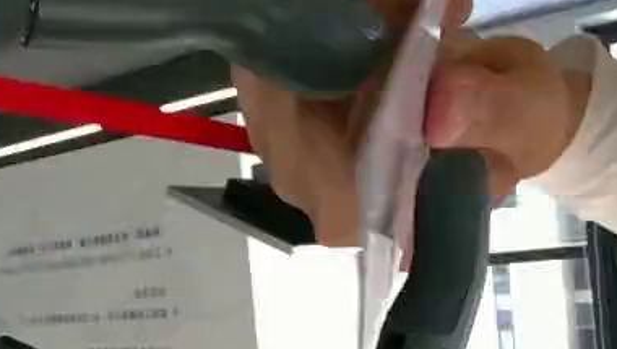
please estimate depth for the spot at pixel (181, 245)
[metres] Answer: ~2.914 m
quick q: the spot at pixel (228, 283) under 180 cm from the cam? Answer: no
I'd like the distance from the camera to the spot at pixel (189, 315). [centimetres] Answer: ~283.9 cm
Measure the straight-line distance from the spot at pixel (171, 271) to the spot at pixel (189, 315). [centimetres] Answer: ~20.1 cm
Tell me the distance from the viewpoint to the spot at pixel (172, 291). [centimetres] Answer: ~289.6 cm
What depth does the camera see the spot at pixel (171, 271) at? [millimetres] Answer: ~2917 mm
